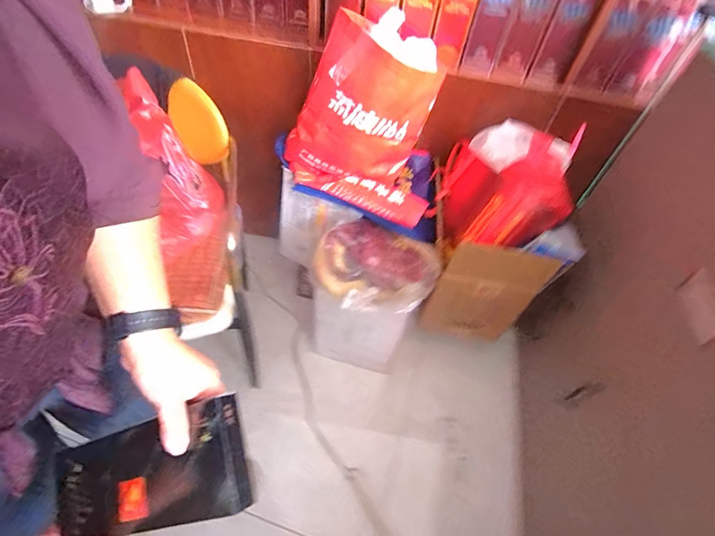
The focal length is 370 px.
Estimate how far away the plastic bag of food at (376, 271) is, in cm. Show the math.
Opposite edges: (312, 265), (441, 265)
True size: about 33.2 cm
Size in pixels = 441 - 312 = 129 px
Depth = focal length * true size / size in pixels = 370 * 33.2 / 129 = 95.2 cm
